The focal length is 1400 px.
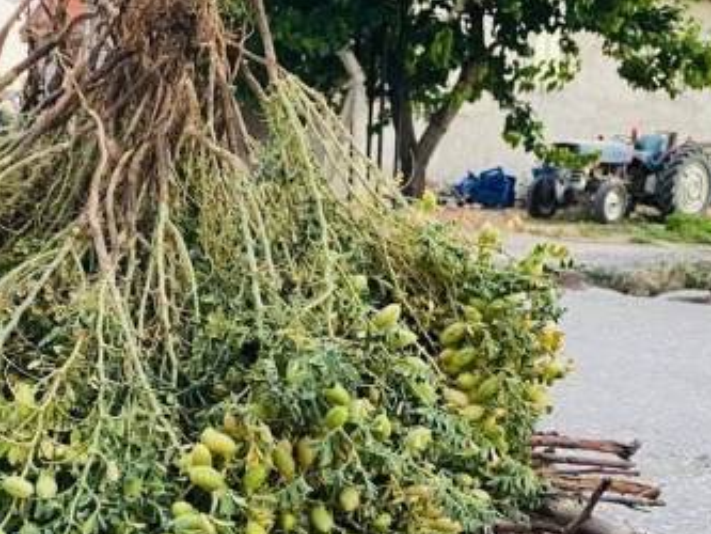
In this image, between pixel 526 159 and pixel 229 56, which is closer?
pixel 229 56

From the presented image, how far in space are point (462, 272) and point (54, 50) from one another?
0.84 metres

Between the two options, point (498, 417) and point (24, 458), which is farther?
point (498, 417)

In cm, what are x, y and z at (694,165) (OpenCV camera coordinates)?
(501, -148, 2164)

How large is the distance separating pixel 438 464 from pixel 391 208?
57cm

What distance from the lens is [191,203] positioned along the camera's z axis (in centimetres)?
241

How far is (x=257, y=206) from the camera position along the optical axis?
2.38 m

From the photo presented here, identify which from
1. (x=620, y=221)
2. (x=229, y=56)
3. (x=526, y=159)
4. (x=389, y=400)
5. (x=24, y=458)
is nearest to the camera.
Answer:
(x=24, y=458)

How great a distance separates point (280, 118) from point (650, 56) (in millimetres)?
11747

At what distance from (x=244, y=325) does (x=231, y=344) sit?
0.05 meters

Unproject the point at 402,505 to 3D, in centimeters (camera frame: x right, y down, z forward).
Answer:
(7, 35, 204)

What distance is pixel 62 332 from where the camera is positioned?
6.71ft

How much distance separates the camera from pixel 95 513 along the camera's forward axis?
1.75m

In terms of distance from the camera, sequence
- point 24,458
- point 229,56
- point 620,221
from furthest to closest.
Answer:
point 620,221, point 229,56, point 24,458

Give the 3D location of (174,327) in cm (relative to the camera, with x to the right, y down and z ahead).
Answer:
(-28, 9, 218)

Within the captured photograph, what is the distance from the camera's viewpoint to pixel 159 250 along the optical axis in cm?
223

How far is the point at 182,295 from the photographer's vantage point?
2.23m

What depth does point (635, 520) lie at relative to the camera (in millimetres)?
4167

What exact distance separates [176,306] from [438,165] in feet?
81.8

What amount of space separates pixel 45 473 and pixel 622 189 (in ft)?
65.3

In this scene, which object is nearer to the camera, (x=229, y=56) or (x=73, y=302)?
(x=73, y=302)

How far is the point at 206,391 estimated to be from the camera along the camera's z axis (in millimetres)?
2078

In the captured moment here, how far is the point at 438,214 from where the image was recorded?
2.75 m
